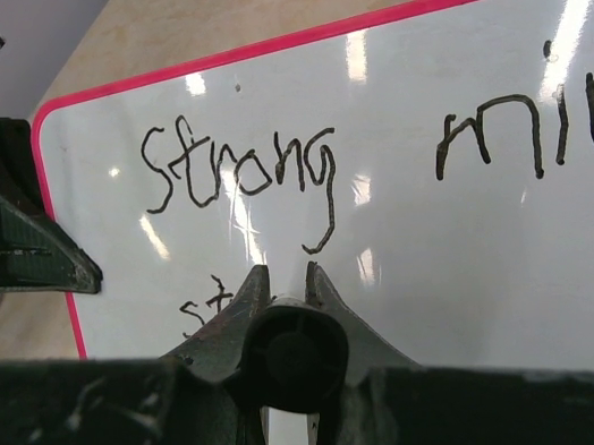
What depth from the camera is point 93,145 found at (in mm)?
245

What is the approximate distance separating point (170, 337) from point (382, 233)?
0.14 m

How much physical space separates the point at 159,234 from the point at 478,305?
0.531 feet

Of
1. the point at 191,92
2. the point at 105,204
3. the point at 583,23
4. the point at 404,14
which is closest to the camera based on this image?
the point at 583,23

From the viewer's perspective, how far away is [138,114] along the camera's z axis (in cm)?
22.8

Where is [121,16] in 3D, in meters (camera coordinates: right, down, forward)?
(-0.297, -0.350, 0.744)

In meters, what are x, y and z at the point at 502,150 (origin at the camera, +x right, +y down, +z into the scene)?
(0.077, -0.027, 0.163)

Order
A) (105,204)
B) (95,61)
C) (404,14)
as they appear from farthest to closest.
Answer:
1. (95,61)
2. (105,204)
3. (404,14)

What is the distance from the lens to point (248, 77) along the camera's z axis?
19.9 cm

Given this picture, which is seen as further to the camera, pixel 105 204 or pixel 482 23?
pixel 105 204

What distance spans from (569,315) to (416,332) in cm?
5.8

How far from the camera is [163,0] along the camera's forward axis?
70.7 cm

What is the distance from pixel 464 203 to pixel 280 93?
9.1cm

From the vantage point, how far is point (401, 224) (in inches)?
7.29

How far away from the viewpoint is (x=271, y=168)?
0.671 feet

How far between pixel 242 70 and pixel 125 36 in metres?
0.61

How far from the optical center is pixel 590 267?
157 mm

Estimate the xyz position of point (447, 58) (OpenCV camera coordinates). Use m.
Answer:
(0.057, -0.062, 0.165)

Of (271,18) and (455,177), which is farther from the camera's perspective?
(271,18)

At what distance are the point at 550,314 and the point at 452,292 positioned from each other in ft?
0.12

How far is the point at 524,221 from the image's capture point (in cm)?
16.5

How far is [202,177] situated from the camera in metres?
0.22
